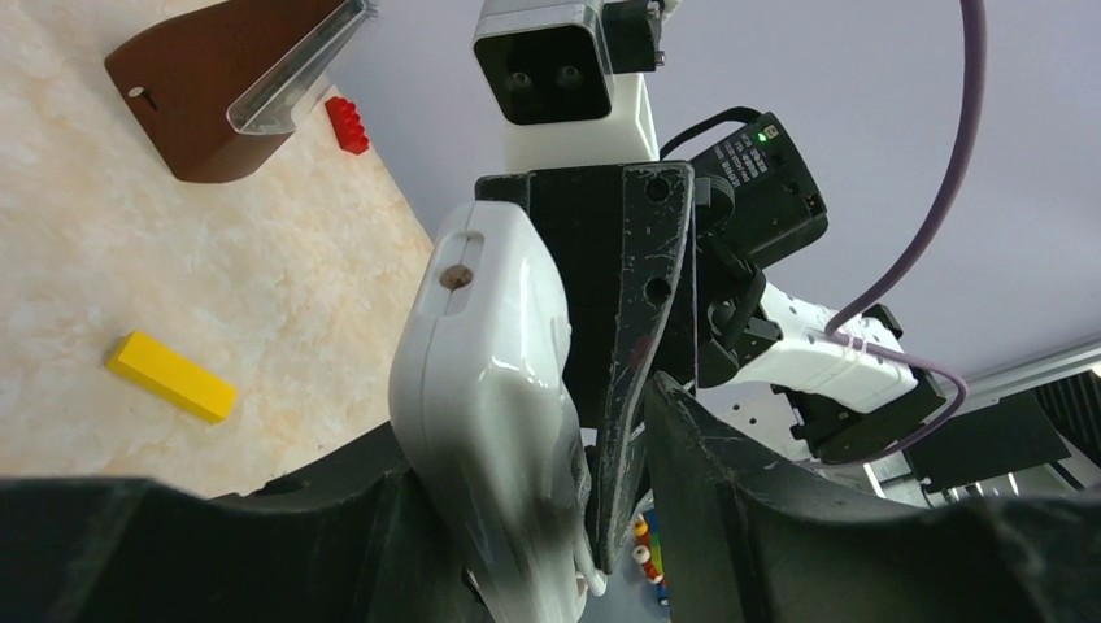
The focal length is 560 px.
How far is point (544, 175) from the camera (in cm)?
20.1
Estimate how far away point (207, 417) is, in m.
0.373
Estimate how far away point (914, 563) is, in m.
0.039
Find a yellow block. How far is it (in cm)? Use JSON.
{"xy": [143, 362], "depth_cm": 34.4}
